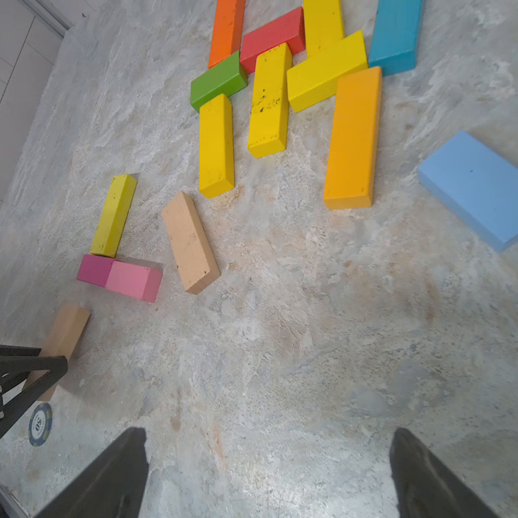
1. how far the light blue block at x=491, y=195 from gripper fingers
154 millimetres
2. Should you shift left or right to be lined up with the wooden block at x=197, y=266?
left
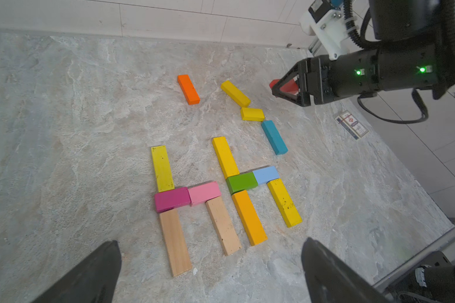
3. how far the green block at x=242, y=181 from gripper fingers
309 millimetres
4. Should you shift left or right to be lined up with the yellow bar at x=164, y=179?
left
